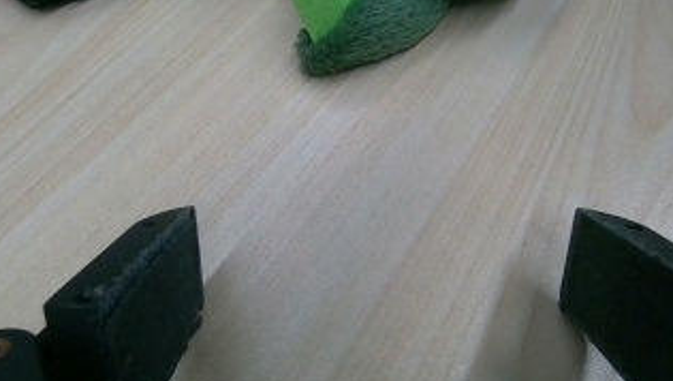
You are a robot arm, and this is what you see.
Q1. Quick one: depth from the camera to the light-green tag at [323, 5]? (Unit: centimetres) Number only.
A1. 12.6

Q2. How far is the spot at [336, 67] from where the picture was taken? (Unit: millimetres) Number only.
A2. 132

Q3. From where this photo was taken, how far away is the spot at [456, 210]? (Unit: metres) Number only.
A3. 0.113

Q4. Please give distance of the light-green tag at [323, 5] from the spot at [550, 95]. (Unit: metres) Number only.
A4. 0.068

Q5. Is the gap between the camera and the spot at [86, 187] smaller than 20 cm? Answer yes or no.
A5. Yes.

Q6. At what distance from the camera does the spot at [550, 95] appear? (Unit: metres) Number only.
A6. 0.132

